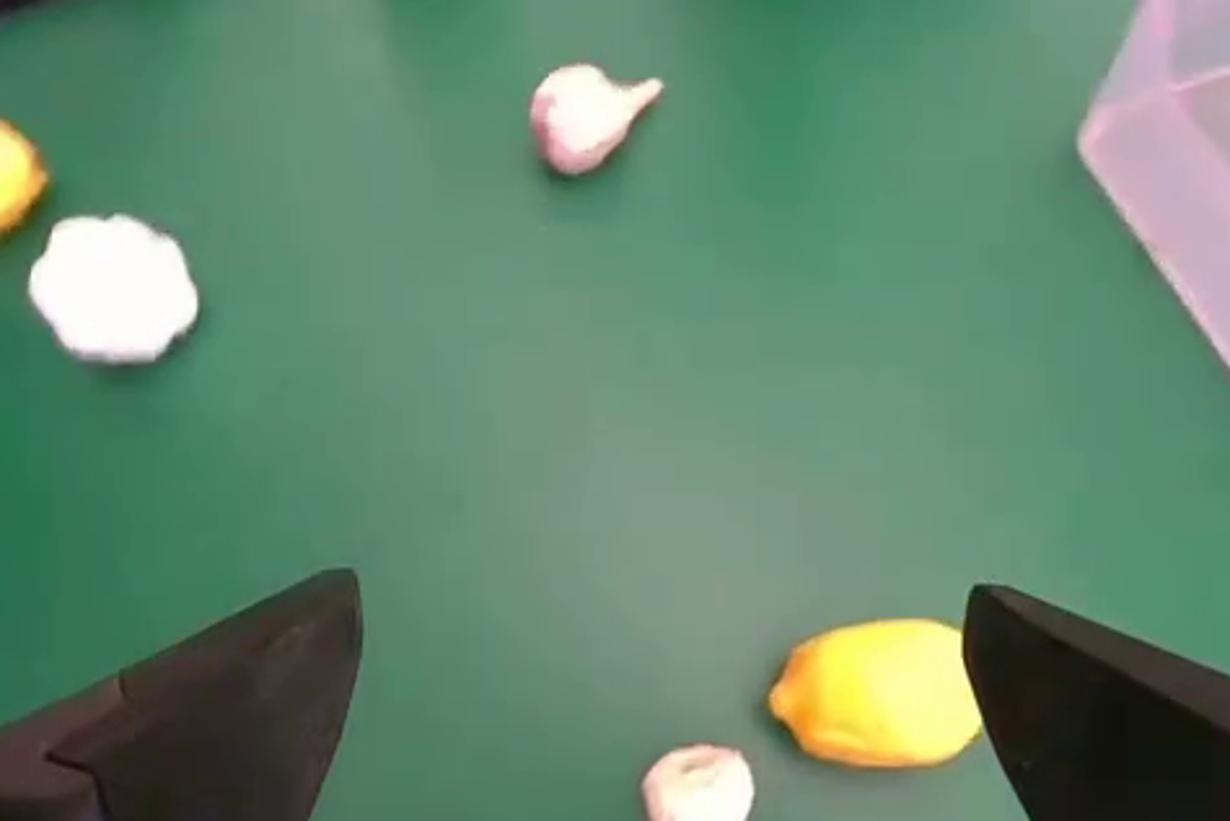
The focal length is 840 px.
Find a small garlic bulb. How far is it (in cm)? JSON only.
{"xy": [697, 783], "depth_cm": 27.2}
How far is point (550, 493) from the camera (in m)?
0.335
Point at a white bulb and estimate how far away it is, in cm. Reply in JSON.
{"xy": [110, 283], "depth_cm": 33.2}
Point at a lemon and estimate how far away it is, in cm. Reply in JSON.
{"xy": [876, 703], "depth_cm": 25.9}
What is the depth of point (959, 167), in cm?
37.6
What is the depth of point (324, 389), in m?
0.356
